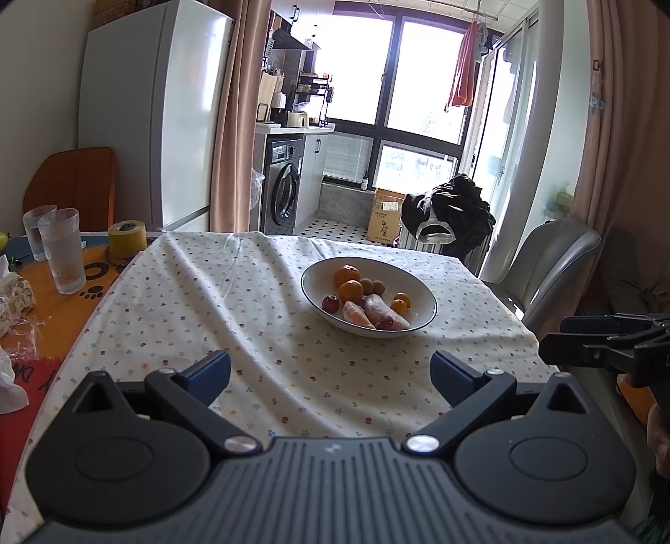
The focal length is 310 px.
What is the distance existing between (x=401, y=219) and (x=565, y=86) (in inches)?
42.27

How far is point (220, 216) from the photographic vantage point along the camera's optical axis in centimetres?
130.9

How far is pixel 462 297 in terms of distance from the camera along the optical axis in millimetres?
550

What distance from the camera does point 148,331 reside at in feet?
1.122

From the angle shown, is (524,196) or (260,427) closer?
(260,427)

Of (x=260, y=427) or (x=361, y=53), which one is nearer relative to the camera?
(x=260, y=427)

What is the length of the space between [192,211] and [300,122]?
1.224 meters

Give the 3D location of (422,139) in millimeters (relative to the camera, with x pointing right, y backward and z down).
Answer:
(830, -2565, -1281)

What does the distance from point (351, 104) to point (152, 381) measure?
307.2cm

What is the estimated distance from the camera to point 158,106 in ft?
2.553

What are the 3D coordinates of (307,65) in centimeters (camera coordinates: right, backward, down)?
(-23.0, -248.5, -205.8)

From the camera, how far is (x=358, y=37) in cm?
227.9

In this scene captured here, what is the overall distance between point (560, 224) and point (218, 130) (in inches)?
59.58

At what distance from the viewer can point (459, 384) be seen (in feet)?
0.345

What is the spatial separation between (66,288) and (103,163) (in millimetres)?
749

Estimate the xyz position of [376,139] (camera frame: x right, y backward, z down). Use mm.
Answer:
(413, -2686, -1298)

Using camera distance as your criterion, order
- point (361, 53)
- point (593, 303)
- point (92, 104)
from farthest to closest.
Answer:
point (361, 53)
point (593, 303)
point (92, 104)

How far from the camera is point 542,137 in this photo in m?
1.043

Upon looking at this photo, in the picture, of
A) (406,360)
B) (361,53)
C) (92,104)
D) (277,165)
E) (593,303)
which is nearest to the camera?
(406,360)

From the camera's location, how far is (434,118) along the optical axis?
8.012 feet

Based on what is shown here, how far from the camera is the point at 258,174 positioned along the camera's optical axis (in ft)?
5.047

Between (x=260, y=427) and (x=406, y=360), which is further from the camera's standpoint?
(x=406, y=360)

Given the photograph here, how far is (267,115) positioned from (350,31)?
1.559 meters
